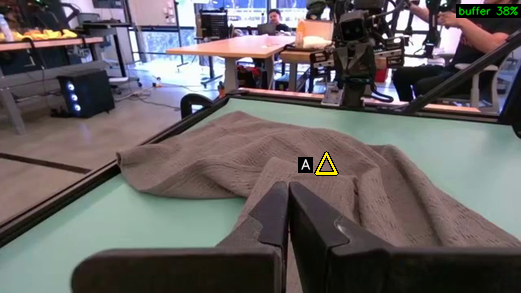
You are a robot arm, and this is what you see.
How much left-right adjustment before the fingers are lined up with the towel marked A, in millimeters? From here, 86mm right.
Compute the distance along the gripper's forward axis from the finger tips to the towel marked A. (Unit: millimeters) I'd say 276mm.
